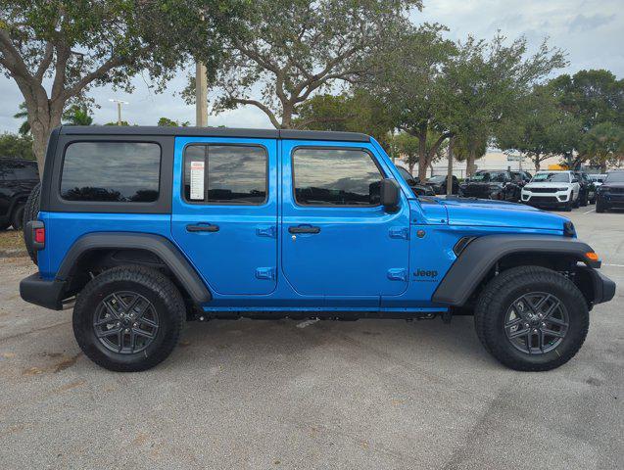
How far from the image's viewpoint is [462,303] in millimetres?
3426

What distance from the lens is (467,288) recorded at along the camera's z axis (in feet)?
11.2

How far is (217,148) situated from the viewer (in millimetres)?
3539

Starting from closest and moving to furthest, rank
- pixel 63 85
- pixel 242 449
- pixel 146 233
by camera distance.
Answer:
pixel 242 449
pixel 146 233
pixel 63 85

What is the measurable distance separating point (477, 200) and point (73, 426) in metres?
3.82

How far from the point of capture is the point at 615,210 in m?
19.1

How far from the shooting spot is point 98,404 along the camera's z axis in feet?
10.0

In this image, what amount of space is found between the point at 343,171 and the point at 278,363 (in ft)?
5.40

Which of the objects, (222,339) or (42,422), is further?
(222,339)

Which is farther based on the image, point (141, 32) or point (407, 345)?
point (141, 32)

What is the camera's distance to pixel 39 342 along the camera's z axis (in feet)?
13.6

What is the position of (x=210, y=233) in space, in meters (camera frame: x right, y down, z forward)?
(-0.78, -0.01, 3.46)

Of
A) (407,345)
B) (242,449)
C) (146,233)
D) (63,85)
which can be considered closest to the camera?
(242,449)

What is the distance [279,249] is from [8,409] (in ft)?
6.91

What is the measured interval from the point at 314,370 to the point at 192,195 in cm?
168

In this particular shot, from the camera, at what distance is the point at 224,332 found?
175 inches

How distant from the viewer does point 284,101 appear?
1708 cm

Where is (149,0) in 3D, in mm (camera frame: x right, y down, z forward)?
(-3054, -4406, 8484)

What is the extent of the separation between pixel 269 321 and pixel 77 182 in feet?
7.44

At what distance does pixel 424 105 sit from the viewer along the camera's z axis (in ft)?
64.3

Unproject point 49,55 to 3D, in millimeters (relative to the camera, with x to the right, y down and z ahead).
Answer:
(-5860, -4013, 10086)

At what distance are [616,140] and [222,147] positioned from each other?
4721 cm

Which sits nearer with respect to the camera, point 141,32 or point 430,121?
point 141,32
